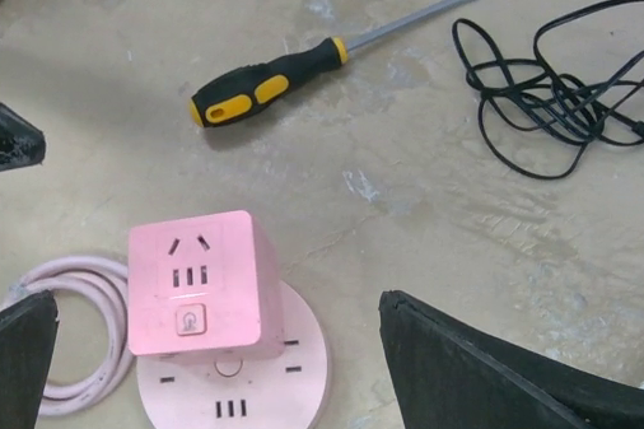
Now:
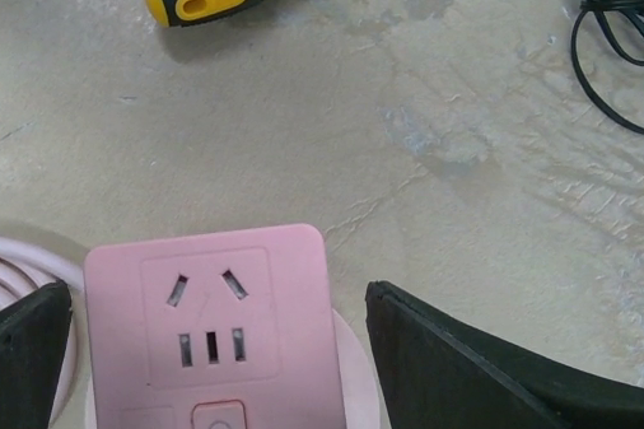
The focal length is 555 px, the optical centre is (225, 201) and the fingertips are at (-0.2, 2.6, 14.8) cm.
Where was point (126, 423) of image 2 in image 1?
[142, 316]
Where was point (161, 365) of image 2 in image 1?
[162, 286]
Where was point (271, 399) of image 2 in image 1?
[219, 302]
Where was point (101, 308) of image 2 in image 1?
[134, 257]
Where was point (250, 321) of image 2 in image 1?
[210, 262]
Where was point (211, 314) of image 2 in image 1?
[190, 259]
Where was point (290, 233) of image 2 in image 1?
[235, 215]
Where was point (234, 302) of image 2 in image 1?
[203, 252]
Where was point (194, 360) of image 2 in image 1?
[179, 283]
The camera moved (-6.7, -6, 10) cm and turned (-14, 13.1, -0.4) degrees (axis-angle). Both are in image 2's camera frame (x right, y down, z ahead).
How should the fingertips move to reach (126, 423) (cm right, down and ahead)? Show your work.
Match in image 1: (142, 316)
Lens distortion: small
With the camera's turn undone = (142, 316) rotated by (14, -13.1, 0.4) degrees = (7, 180)
Shift in y = 180 - 423 = -243 px
Pixels from centre = 180 - 201 = -21 px
Depth = (focal length * move down - pixels from centre * move ahead) / shift = (555 * (-6) - (-21) * 10) / (-243) = (-3330 - (-210)) / (-243) = -3120 / (-243) = 12.8 cm
Right of the camera = (x - centre x) * depth / focal length = (126 - 225) * 12.8 / 555 = -2.3 cm
Down from the camera = (y - centre y) * depth / focal length = (423 - 201) * 12.8 / 555 = 5.1 cm
From the fingertips = (right, down, depth) - fingertips = (-2.3, 5.1, 12.8) - (-0.2, 2.6, 14.8) = (-2.1, 2.5, -2.0) cm
Between the fingers? maybe
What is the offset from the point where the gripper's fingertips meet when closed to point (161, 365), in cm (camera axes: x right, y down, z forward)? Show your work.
Match in image 1: (162, 286)
Lens distortion: small
With the camera's turn undone = (162, 286) rotated by (14, -13.1, 0.4) degrees = (28, 149)
Shift in y = 149 - 365 = -216 px
Pixels from centre = 149 - 201 = -52 px
Depth = (focal length * move down - pixels from centre * move ahead) / shift = (555 * (-6) - (-52) * 10) / (-216) = (-3330 - (-520)) / (-216) = -2810 / (-216) = 13.0 cm
Right of the camera = (x - centre x) * depth / focal length = (161 - 225) * 13.0 / 555 = -1.5 cm
Down from the camera = (y - centre y) * depth / focal length = (365 - 201) * 13.0 / 555 = 3.8 cm
From the fingertips = (right, down, depth) - fingertips = (-1.5, 3.8, 13.0) - (-0.2, 2.6, 14.8) = (-1.3, 1.2, -1.8) cm
Between the fingers? yes
